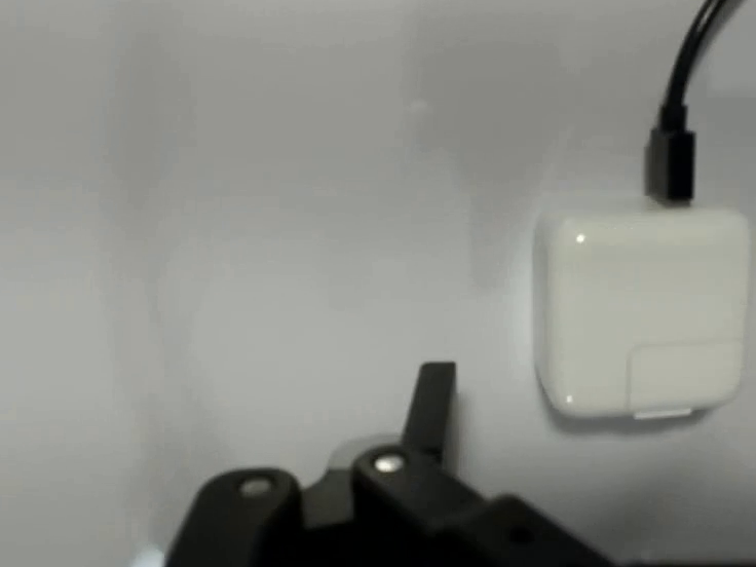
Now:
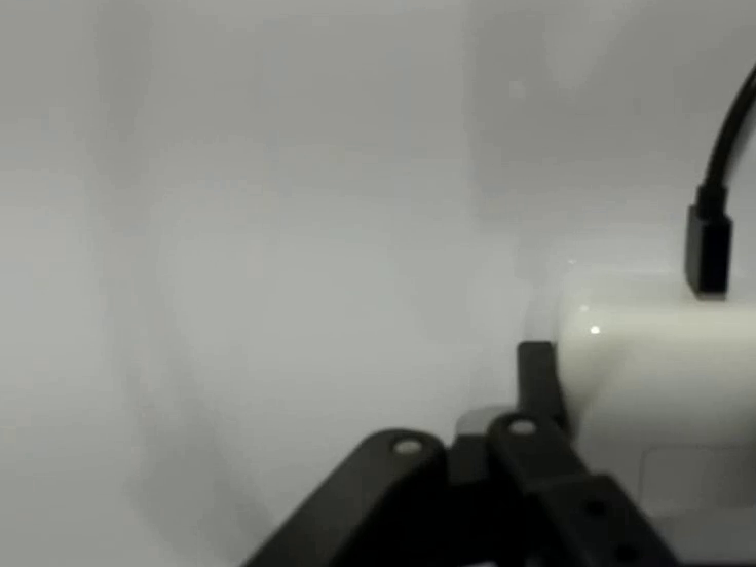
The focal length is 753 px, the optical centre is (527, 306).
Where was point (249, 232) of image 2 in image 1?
[329, 96]
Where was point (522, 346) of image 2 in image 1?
moved
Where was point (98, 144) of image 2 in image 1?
out of view
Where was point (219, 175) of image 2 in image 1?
[310, 34]
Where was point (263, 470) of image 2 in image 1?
[297, 345]
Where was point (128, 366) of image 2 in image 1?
[178, 219]
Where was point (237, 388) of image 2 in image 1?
[287, 256]
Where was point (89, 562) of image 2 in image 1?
[93, 429]
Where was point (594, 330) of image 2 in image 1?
moved
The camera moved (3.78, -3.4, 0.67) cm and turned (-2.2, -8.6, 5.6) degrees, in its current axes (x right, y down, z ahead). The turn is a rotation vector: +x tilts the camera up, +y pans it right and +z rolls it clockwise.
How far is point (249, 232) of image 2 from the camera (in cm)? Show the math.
In image 1: (329, 96)
Lens distortion: small
Corrected for the turn = (329, 96) rotated by (2.2, 8.6, -5.6) degrees = (424, 86)
Parallax in x = 424 − 249 = 175 px
Pixels from centre = 424 − 527 = -103 px
Depth = (focal length × move right − pixels from centre × move ahead) / parallax = (753 × 3.78 − (-103) × 0.67) / 175 = (2846.34 − (-69.01)) / 175 = 2915.35 / 175 = 16.7 cm
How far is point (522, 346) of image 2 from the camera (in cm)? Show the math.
In image 1: it moved, so can't triangulate
Estimated depth ≈ 16.0 cm
